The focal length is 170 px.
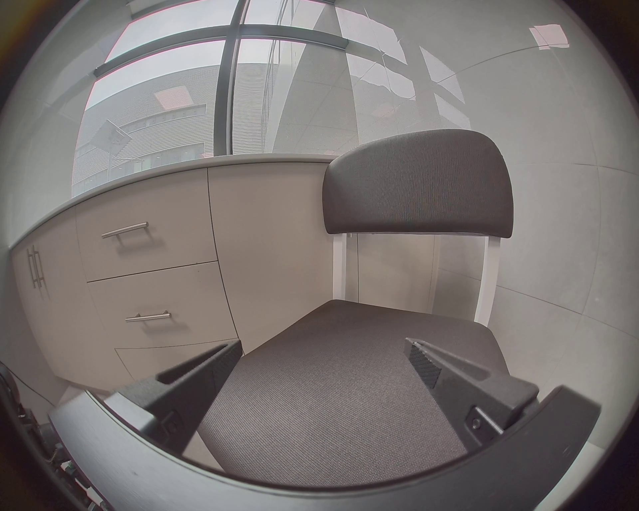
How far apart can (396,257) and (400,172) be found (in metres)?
0.33

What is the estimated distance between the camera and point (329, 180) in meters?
0.38

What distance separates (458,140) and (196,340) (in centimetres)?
75.8

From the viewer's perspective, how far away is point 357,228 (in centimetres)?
36.1

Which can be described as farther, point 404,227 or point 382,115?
point 382,115

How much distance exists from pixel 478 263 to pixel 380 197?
508 millimetres

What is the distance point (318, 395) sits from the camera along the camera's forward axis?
157mm

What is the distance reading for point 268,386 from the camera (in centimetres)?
17.0

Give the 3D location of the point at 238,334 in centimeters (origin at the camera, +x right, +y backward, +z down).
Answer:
(-22.6, -42.7, 21.6)

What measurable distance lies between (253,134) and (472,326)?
3.573ft

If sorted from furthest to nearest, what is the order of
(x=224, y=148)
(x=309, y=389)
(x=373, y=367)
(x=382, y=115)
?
(x=382, y=115)
(x=224, y=148)
(x=373, y=367)
(x=309, y=389)

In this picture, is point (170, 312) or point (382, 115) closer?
point (170, 312)

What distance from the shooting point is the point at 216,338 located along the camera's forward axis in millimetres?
404

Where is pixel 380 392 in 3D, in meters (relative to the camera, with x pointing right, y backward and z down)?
(0.067, -0.153, 0.149)

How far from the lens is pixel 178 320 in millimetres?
359

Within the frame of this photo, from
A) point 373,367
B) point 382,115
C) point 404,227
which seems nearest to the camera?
point 373,367

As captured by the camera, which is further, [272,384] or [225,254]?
[225,254]

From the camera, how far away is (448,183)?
0.800 ft

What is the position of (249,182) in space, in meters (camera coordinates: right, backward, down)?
(-0.164, -0.364, -0.173)

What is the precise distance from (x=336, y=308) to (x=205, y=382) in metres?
0.33

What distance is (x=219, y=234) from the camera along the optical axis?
0.36 m

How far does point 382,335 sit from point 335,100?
1.23 m

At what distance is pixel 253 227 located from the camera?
390mm
